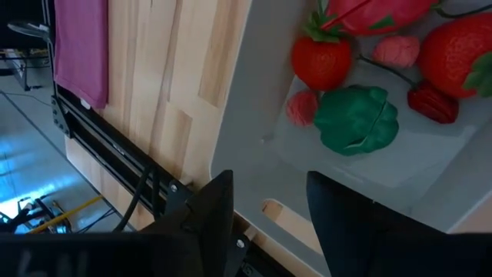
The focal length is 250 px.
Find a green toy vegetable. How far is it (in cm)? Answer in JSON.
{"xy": [356, 122], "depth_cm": 14.4}
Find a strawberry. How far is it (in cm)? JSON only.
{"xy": [455, 57], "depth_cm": 12.4}
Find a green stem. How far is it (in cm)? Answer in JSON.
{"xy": [361, 58], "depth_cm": 17.2}
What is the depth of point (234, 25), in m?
0.224
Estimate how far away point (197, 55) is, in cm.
25.8
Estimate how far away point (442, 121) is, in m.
0.151
